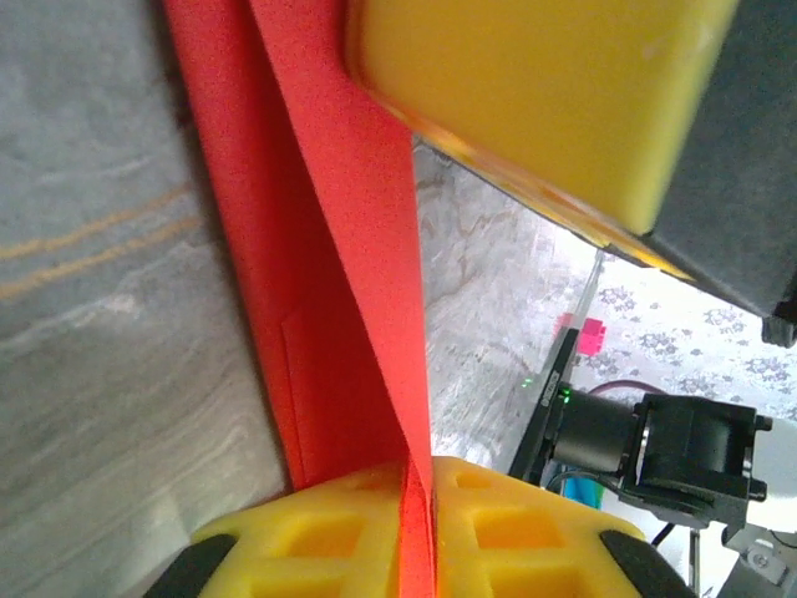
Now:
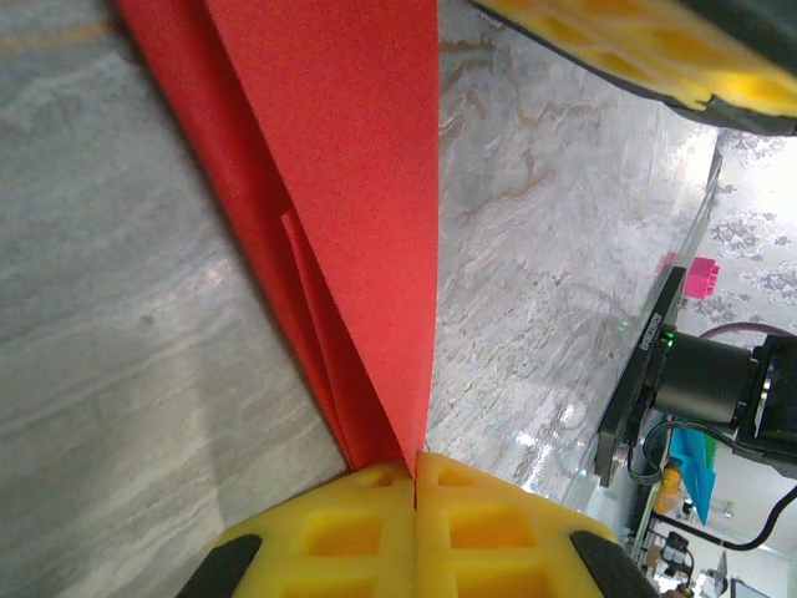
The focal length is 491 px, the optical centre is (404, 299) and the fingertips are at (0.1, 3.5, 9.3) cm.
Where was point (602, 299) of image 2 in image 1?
[512, 366]
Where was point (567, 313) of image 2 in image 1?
[485, 384]
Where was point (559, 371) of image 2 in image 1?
[477, 436]
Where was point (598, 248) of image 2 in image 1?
[511, 324]
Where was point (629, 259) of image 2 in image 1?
[534, 330]
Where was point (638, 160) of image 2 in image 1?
[543, 247]
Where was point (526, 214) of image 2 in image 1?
[458, 308]
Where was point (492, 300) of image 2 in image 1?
[430, 384]
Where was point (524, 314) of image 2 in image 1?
[452, 391]
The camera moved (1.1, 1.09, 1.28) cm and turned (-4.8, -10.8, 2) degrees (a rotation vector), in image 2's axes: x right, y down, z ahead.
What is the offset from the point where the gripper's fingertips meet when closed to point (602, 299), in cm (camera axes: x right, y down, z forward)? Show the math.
In image 1: (512, 366)
Lens distortion: small
Corrected for the turn = (512, 366) rotated by (4.8, 10.8, -2) degrees = (615, 322)
Parallax in y = 322 - 299 = 23 px
Pixels from centre = 322 - 299 = 23 px
Depth = (focal length × move down - pixels from centre × move ahead) / parallax = (491 × 1.09 - 23 × 1.28) / 23 = (535.19 - 29.44) / 23 = 505.75 / 23 = 22.0 cm
Right of the camera = (x - centre x) × depth / focal length = (602 - 404) × 22.0 / 491 = 8.9 cm
Down from the camera = (y - centre y) × depth / focal length = (299 - 299) × 22.0 / 491 = 0.0 cm
From the fingertips = (right, down, depth) - fingertips = (8.9, 0.0, 22.0) - (0.1, 3.5, 9.3) = (8.8, -3.5, 12.7) cm
Between the fingers? no
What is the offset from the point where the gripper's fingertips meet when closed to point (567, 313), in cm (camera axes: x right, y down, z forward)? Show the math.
In image 1: (485, 384)
Lens distortion: small
Corrected for the turn = (485, 384) rotated by (4.8, 10.8, -2) degrees = (585, 341)
Parallax in y = 341 - 313 = 28 px
Pixels from centre = 341 - 299 = 42 px
Depth = (focal length × move down - pixels from centre × move ahead) / parallax = (491 × 1.09 - 42 × 1.28) / 28 = (535.19 - 53.76) / 28 = 481.43 / 28 = 17.2 cm
Right of the camera = (x - centre x) × depth / focal length = (567 - 404) × 17.2 / 491 = 5.7 cm
Down from the camera = (y - centre y) × depth / focal length = (313 - 299) × 17.2 / 491 = 0.5 cm
From the fingertips = (right, down, depth) - fingertips = (5.7, 0.5, 17.2) - (0.1, 3.5, 9.3) = (5.6, -3.0, 7.9) cm
Between the fingers? no
